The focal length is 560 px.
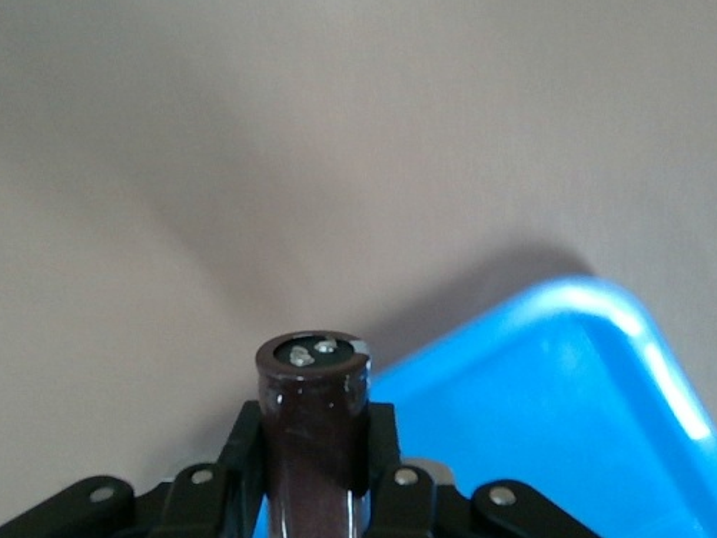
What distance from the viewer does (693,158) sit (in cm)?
23.4

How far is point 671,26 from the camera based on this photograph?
22.2 cm

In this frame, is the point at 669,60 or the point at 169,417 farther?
the point at 169,417

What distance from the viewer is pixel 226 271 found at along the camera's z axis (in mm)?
260

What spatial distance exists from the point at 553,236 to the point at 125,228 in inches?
7.73

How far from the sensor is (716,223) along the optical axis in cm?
24.1

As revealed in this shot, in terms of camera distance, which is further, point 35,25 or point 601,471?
point 601,471

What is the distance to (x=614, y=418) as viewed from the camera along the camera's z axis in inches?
10.42

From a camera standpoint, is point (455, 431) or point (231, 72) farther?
point (455, 431)

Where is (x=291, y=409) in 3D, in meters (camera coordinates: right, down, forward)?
(-0.017, 0.035, 0.139)

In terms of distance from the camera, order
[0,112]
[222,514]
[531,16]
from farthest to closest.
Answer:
1. [0,112]
2. [531,16]
3. [222,514]

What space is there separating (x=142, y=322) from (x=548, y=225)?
0.196m

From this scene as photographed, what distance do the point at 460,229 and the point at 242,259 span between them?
0.101m

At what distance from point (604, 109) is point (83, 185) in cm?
23.5

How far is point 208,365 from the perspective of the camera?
0.273 meters

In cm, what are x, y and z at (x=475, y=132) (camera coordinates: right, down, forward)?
(5.0, -5.9, 23.7)

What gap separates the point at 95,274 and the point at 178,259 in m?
0.043

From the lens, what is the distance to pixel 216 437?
283 mm

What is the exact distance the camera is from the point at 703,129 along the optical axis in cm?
23.1

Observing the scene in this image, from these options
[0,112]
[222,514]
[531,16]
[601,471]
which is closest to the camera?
[222,514]

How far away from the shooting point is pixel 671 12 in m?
0.220

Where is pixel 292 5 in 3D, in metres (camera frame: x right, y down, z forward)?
(-0.028, -0.112, 0.228)

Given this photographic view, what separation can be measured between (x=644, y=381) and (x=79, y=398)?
266mm
